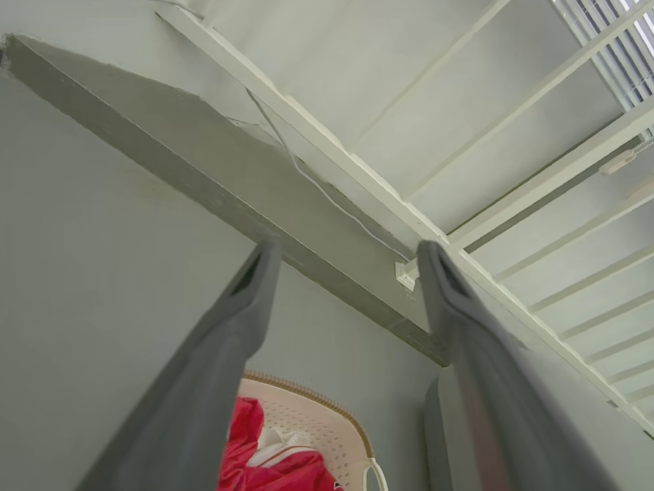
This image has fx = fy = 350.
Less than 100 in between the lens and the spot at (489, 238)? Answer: yes
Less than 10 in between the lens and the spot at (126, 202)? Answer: no
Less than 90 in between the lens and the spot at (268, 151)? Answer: yes
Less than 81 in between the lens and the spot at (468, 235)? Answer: yes
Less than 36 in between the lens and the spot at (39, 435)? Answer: yes
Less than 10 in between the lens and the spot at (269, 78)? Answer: no
